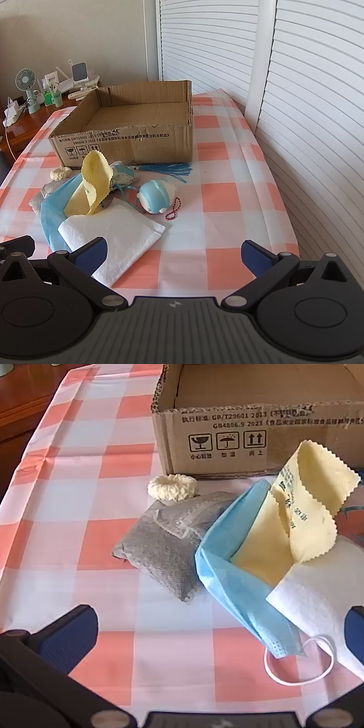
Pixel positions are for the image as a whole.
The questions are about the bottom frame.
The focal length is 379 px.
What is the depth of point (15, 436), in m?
0.625
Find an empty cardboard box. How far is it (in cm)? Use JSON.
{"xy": [287, 437], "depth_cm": 33.2}
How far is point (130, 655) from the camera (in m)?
0.246
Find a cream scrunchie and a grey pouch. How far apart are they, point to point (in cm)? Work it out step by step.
Cream scrunchie: at (173, 488), depth ≈ 32.4 cm
Grey pouch: at (165, 544), depth ≈ 28.9 cm
Difference across the image ≈ 4.6 cm
Depth difference = 32.4 − 28.9 = 3.5 cm
Distance = √(difference across the image² + depth difference²) = √(4.6² + 3.5²) = 5.8 cm
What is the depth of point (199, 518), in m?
0.286
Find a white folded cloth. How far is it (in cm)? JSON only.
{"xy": [348, 590], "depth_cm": 24.3}
